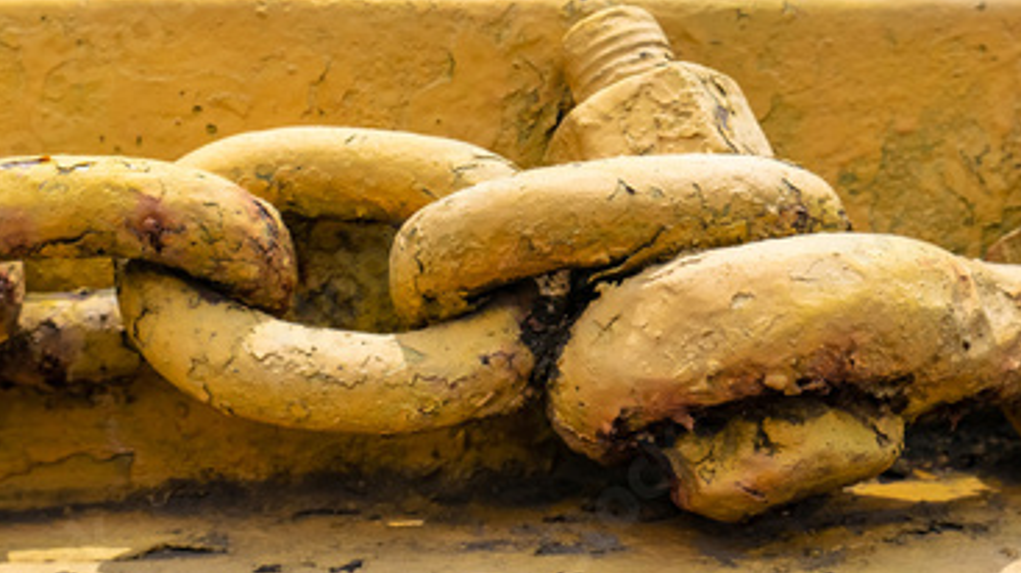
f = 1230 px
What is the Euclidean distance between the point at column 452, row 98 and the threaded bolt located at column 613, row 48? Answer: 1.3 inches
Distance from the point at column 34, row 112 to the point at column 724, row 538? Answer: 5.9 inches
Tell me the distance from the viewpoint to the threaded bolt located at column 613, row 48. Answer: 9.0 inches
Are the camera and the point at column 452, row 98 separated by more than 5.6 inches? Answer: Yes
